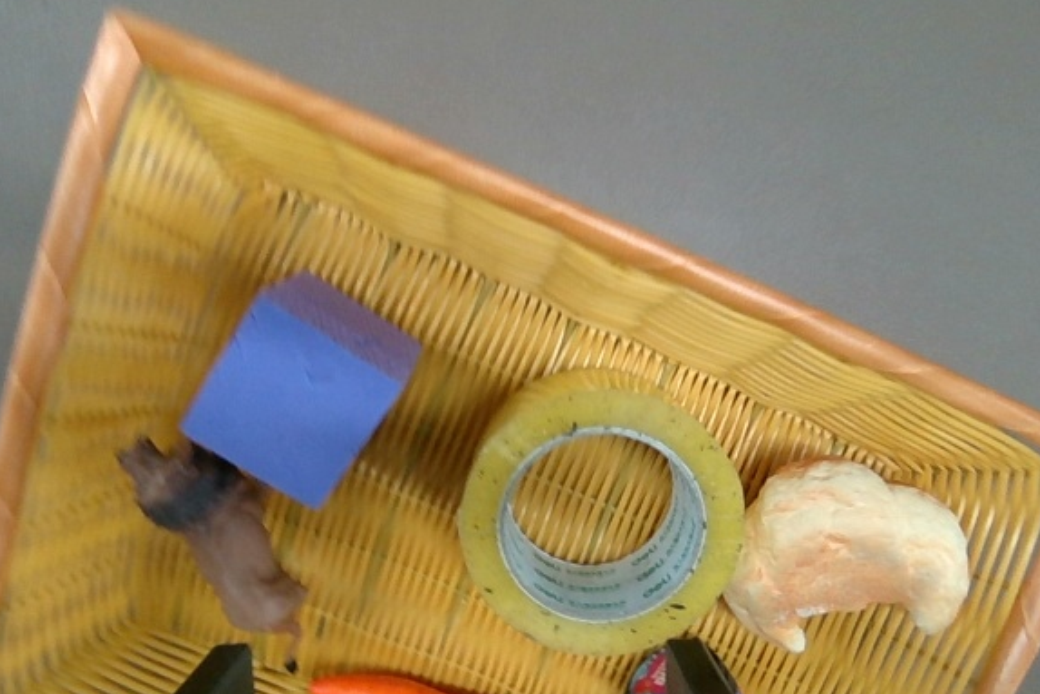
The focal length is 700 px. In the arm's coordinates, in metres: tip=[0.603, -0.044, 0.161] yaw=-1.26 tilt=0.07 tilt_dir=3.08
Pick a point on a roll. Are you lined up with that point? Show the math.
Roll: pixel (600, 511)
Spot straight below the gripper: (483, 500)
Offset right in the picture ≈ 0.051 m
Offset up in the picture ≈ -0.024 m
Picture right, in the arm's axes = (cos(yaw), sin(yaw)) = (cos(-1.26), sin(-1.26)) = (0.306, -0.952)
Picture up, in the arm's axes = (-sin(yaw), cos(yaw)) = (0.952, 0.306)
Move = offset right × picture right + offset up × picture up = 0.051 × (0.306, -0.952) + (-0.024) × (0.952, 0.306) = (-0.007, -0.056) m
Target = tip + move = (0.603, -0.044) + (-0.007, -0.056) = (0.596, -0.100) m
Distance to move = √((-0.007)² + (-0.056)²) = 0.056 m
Lined up (within 0.02 m)? 0.056 ≥ 0.02, so no
